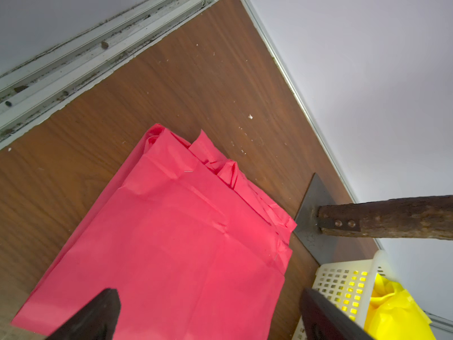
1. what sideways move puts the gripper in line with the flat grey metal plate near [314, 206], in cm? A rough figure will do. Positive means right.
23
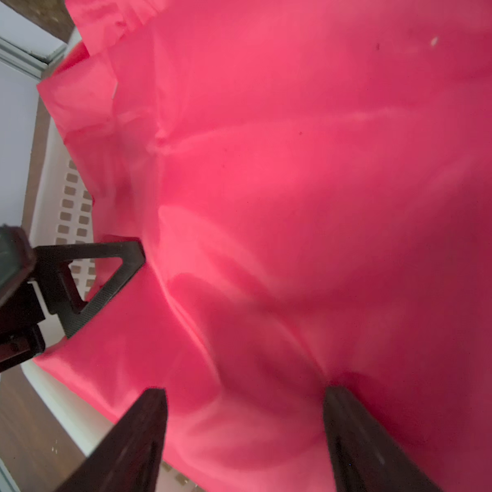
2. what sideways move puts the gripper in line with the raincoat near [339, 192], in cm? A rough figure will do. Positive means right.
4
